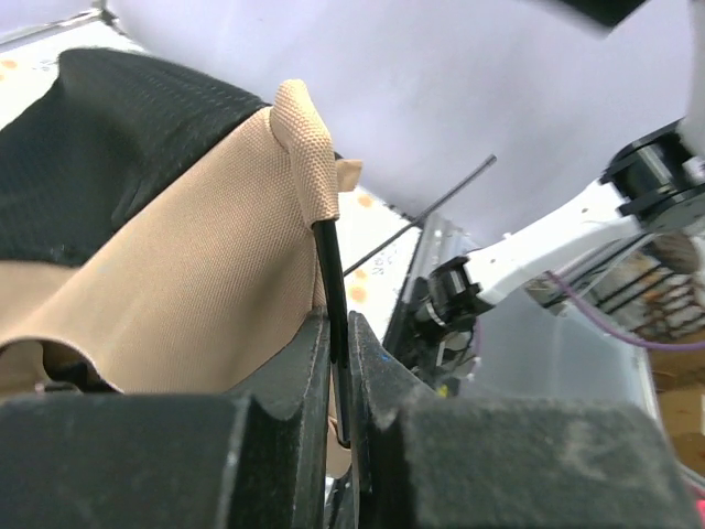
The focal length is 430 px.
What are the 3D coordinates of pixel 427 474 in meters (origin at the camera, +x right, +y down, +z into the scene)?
(0.007, 0.017, 0.036)

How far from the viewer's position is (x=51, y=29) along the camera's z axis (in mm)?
715

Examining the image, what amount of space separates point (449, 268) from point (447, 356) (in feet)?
0.49

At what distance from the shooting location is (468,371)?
2.224ft

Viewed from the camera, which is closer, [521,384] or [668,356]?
[521,384]

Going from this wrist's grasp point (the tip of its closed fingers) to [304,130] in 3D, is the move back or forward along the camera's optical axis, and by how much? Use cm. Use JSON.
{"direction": "back", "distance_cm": 3.1}

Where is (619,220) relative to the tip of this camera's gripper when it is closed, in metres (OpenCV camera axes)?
(0.294, -0.068, 0.304)

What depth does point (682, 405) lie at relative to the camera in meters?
1.70

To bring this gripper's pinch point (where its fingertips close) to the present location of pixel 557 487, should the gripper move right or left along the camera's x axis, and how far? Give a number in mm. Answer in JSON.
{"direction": "right", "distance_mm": 16}

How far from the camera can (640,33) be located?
576 millimetres

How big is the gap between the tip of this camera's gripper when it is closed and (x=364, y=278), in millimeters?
550

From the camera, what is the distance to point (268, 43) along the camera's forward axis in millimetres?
756

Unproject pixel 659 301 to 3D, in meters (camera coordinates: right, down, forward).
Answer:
(1.701, 0.177, 2.302)

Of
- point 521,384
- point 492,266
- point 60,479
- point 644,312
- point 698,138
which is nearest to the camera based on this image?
point 60,479

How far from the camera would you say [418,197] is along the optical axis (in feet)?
2.84

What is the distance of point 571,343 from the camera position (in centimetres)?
85.4

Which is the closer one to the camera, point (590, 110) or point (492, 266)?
point (492, 266)

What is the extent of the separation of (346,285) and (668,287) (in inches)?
91.06

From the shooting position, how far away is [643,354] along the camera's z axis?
0.94 meters

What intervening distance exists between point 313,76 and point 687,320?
94.44 inches

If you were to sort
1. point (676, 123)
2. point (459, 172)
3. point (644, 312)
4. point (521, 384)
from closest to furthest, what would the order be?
point (676, 123)
point (521, 384)
point (459, 172)
point (644, 312)

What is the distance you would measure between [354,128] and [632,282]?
1.74 m

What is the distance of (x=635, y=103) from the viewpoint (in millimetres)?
631

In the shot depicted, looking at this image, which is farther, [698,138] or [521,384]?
[521,384]

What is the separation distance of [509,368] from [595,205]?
1.167 feet

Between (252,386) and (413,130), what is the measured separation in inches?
29.83

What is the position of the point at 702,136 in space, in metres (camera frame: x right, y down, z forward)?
(0.328, -0.121, 0.391)
